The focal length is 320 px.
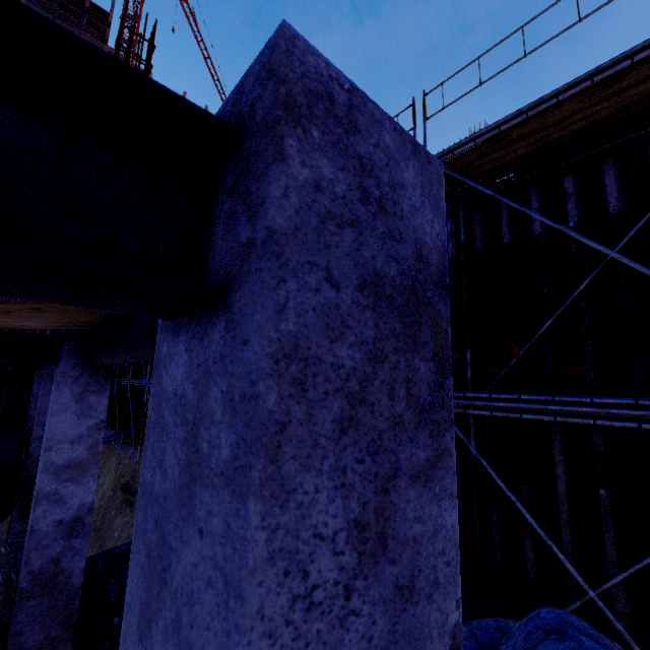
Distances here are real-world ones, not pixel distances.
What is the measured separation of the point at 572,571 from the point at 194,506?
4.54 m

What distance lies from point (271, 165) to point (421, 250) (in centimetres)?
47

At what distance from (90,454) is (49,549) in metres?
1.10

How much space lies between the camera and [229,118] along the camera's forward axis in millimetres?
766

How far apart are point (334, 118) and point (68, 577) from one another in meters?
5.84

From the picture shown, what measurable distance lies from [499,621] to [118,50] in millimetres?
9138

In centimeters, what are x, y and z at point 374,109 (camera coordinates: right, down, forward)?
(12, -53, 79)

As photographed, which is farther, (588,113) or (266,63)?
(588,113)

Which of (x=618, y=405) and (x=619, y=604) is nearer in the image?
(x=618, y=405)

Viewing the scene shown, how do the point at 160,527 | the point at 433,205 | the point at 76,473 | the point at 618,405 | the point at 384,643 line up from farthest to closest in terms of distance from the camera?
the point at 76,473 > the point at 618,405 > the point at 433,205 > the point at 160,527 > the point at 384,643

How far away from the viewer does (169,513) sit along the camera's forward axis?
0.70 m

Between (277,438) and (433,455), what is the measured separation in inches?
18.2

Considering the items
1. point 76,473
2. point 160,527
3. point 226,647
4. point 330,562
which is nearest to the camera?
point 226,647

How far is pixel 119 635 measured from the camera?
4043mm

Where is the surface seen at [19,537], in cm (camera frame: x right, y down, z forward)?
(-630, 439, 671)

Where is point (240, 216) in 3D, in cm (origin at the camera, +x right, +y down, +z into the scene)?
(-17, -21, 64)

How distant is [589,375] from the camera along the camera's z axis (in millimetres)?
4801

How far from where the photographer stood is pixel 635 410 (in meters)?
3.24

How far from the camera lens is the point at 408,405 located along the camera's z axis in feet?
2.45

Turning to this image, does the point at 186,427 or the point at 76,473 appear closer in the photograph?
the point at 186,427

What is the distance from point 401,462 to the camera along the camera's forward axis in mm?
706

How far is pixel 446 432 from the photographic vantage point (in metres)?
0.84

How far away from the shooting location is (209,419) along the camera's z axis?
0.61 m
